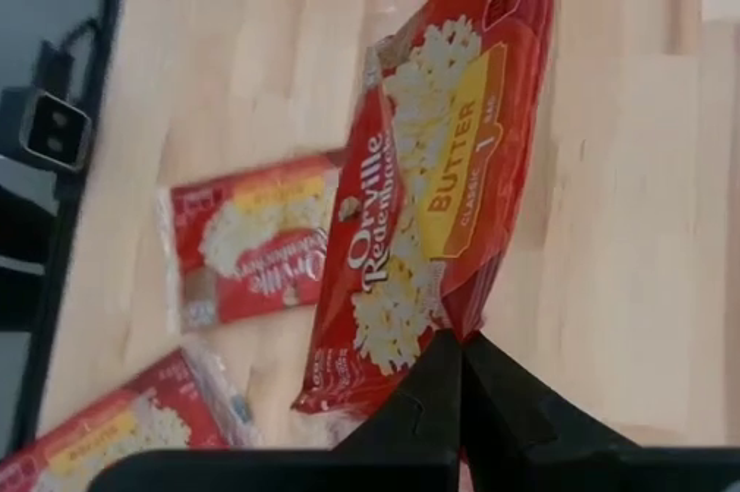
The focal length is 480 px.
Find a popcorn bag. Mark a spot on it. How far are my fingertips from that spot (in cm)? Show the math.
Where the fingertips would meet: pixel (462, 347), depth ≈ 10.9 cm
Popcorn bag: pixel (242, 220), depth ≈ 31.8 cm
Ahead = object depth − fingertip depth = 31.8 − 10.9 = 20.9 cm
Right of the fingertips ≈ -12.8 cm
Down from the fingertips ≈ -5.0 cm
Distance = √(ahead² + right² + down²) = √(20.9² + (-12.8)² + (-5.0)²) = 25.0 cm
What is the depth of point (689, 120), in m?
0.306
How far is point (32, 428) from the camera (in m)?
0.330
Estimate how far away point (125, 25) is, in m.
0.368
